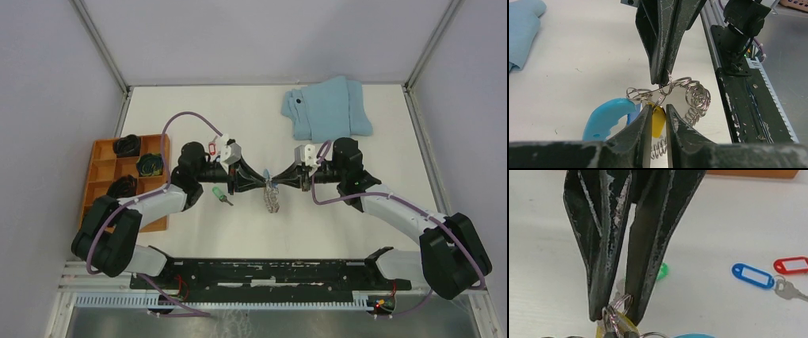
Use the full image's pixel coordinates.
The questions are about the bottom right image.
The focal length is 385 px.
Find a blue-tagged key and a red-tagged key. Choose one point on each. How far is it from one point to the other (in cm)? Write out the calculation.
Blue-tagged key: at (753, 276), depth ~ 42.3 cm
Red-tagged key: at (795, 266), depth ~ 44.0 cm
Gap in the image plane ~ 5.6 cm
Depth gap = 44.0 - 42.3 = 1.7 cm
Straight-line distance = sqrt(gap in the image plane**2 + depth gap**2) = sqrt(5.6**2 + 1.7**2) = 5.9 cm
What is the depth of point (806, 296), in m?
0.423
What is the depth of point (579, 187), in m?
0.189
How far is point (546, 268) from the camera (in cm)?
39.1
